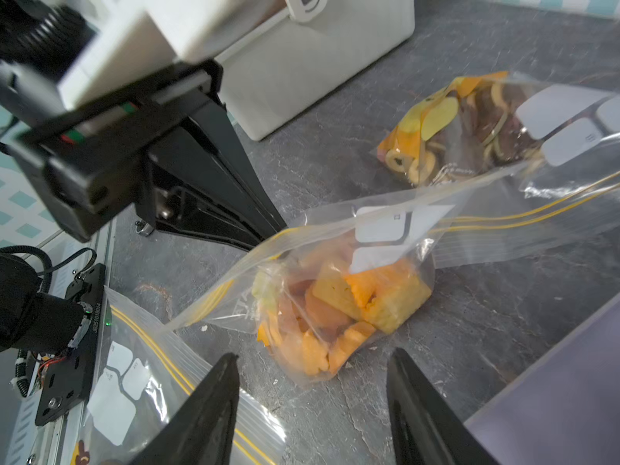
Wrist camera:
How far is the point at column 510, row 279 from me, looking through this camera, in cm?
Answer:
20.1 centimetres
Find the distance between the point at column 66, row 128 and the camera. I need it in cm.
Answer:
9.4 centimetres
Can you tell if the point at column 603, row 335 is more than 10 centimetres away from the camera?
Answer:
Yes
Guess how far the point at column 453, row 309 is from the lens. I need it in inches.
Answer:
8.2 inches
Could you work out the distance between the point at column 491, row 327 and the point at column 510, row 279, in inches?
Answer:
1.5 inches
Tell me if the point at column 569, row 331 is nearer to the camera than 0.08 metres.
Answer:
No
